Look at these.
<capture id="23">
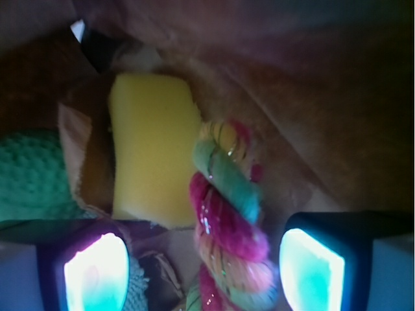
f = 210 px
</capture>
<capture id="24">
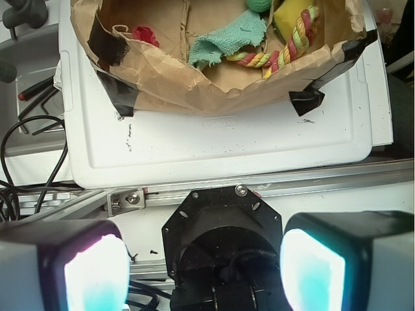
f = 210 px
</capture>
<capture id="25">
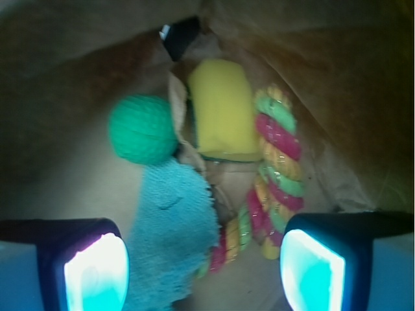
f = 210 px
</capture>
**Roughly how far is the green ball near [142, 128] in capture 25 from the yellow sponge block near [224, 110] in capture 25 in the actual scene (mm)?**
Around 44 millimetres, point to point.

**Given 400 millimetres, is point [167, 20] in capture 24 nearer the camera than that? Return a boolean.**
True

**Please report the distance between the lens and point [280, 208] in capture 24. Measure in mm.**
Approximately 290 millimetres.

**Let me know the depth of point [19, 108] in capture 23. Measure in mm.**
That's 103 millimetres.

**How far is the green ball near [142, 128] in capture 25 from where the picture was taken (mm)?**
It's 111 millimetres away.

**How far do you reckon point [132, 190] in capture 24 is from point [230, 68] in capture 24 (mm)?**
roughly 211 millimetres

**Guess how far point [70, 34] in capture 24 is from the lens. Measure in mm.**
285 millimetres, roughly.

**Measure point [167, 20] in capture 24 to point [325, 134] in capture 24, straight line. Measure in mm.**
Around 263 millimetres, point to point.

